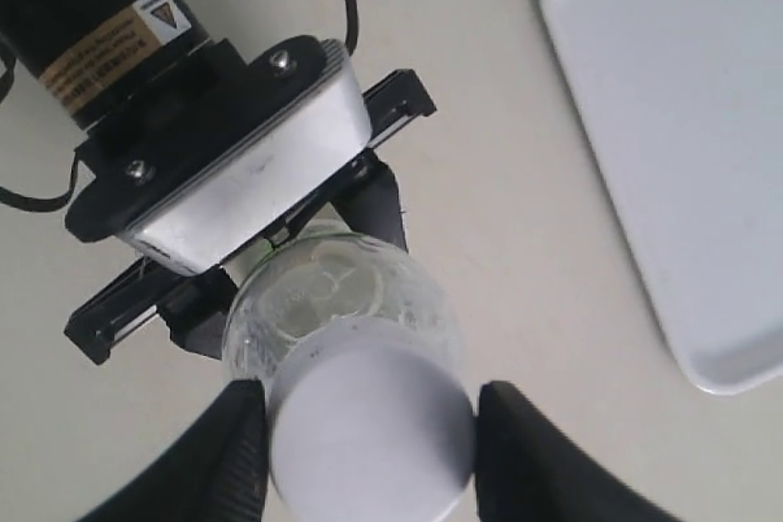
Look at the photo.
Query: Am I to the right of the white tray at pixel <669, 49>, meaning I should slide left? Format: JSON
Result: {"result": false}
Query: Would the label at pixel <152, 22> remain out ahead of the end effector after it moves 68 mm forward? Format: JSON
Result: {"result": true}
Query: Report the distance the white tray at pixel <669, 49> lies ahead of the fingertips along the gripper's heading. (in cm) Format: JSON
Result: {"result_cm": 25.3}
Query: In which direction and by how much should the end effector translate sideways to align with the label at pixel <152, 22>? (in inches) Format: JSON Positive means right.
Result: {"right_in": -2.6}
